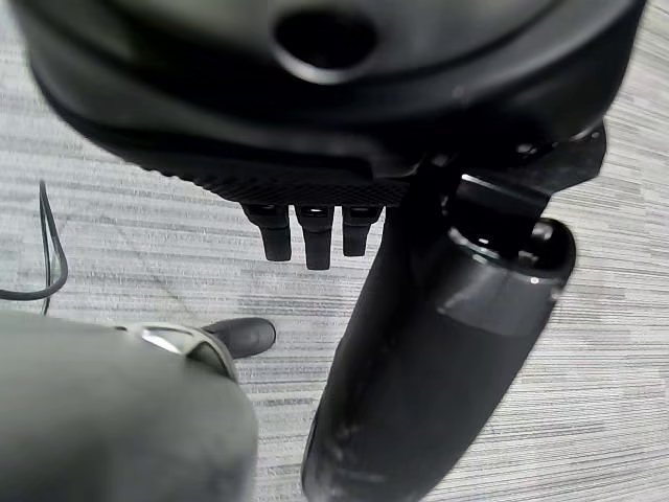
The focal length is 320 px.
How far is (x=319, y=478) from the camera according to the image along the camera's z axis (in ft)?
0.314

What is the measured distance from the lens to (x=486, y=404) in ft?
0.222

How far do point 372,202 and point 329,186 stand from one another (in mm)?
14

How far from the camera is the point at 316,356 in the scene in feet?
1.920

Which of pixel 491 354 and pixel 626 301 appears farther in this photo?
pixel 626 301

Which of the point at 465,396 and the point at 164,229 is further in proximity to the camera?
the point at 164,229

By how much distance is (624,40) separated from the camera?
4.1 centimetres

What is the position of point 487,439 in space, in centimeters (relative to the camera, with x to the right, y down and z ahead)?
(29.3, 37.5, 67.4)

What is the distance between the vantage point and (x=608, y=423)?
2.566ft

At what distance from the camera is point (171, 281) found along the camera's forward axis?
58.0cm

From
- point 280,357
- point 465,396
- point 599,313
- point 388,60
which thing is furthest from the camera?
point 599,313

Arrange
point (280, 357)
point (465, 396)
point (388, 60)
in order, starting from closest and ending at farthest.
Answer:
point (388, 60) → point (465, 396) → point (280, 357)

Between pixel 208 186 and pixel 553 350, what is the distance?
875 mm

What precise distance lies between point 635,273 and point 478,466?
0.671 metres

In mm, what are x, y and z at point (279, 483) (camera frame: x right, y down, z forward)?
(-121, 381, 549)

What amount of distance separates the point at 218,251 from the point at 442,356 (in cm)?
60.5

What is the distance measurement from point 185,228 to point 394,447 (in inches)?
24.28

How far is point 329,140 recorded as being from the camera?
0.056m

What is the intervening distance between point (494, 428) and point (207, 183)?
792 mm

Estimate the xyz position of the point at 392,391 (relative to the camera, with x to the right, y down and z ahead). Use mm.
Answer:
(10, 29, 71)

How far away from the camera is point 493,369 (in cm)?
6.3

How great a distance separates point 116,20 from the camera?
4.1 cm
